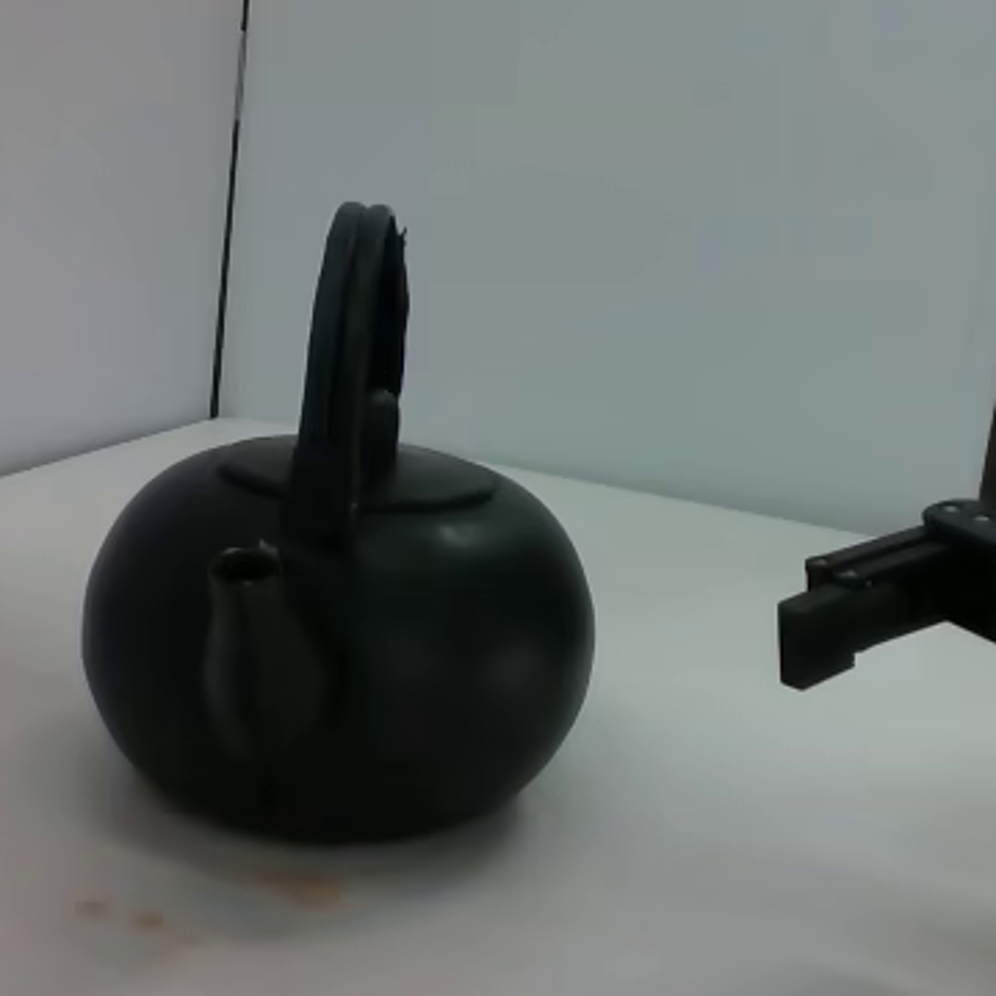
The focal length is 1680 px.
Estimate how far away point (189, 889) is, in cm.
39.7
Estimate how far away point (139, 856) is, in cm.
41.2
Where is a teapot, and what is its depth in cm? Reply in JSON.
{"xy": [341, 637], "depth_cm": 39.1}
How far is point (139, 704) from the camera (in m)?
0.413
